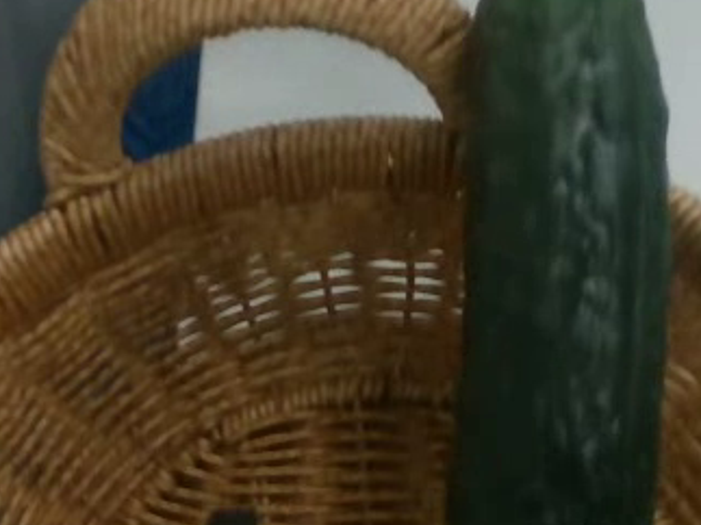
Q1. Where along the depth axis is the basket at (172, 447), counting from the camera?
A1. About 352mm from the camera.

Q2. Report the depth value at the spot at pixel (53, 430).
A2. Somewhere near 343mm.

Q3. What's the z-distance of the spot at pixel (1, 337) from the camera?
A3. I'd say 319mm.

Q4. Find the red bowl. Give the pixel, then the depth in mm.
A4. I don't see a red bowl.

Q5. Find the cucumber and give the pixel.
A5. (563, 337)

